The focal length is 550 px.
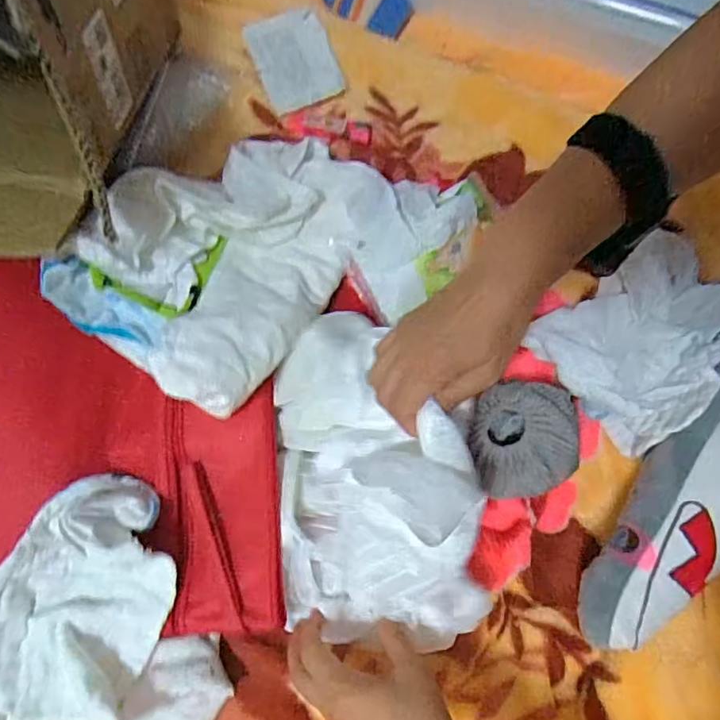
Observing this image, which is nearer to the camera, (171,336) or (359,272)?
(171,336)

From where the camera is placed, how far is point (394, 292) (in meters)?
0.47

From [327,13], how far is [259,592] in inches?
21.48

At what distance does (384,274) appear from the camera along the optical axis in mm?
479

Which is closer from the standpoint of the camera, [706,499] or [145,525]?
[706,499]

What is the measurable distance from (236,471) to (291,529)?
0.07 m

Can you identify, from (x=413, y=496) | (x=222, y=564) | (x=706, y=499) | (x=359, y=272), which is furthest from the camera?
(x=359, y=272)

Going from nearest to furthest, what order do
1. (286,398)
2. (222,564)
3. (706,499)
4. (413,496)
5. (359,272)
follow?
(413,496) < (706,499) < (222,564) < (286,398) < (359,272)

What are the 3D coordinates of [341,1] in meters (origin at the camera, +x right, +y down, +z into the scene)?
(-0.017, -0.346, 0.600)

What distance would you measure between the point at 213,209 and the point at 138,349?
5.03 inches

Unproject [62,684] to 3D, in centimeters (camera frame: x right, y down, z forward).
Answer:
(-21.3, 23.2, 37.8)

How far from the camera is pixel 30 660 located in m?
0.39

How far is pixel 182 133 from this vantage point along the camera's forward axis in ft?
1.86

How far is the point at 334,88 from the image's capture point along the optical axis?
0.57 m

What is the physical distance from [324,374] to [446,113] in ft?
0.98

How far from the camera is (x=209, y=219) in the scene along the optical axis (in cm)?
47.0

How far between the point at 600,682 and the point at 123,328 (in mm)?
458

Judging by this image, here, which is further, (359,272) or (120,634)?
(359,272)

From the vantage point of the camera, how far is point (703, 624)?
366mm

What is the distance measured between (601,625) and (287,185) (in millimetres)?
424

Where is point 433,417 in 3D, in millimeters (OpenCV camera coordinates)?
(47, 38, 346)

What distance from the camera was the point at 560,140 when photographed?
545 millimetres

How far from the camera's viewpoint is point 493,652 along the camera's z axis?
1.361ft
